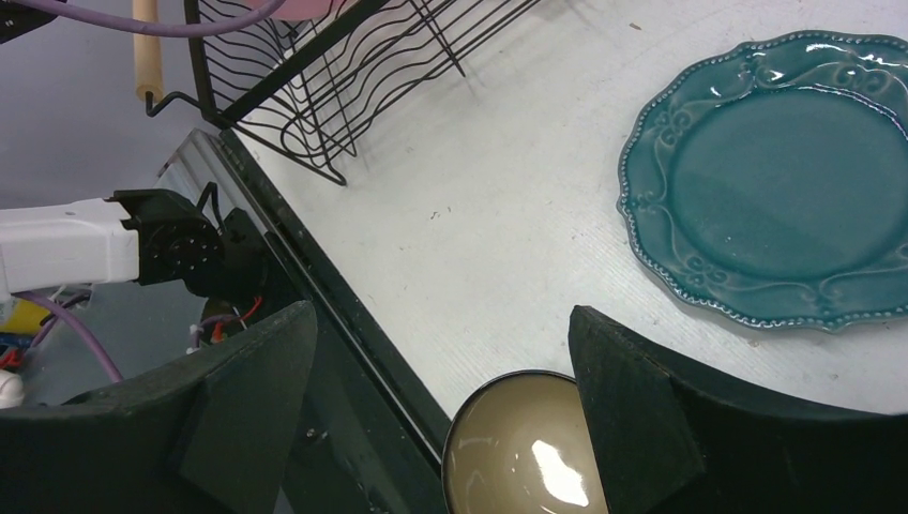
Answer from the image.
Direction check: does moving the rack at 298,63 to the teal plate at 765,200 mean going left or right in the image?

right

Which direction on screen, down or up, brings the rack at 298,63 to the teal plate at 765,200?

down

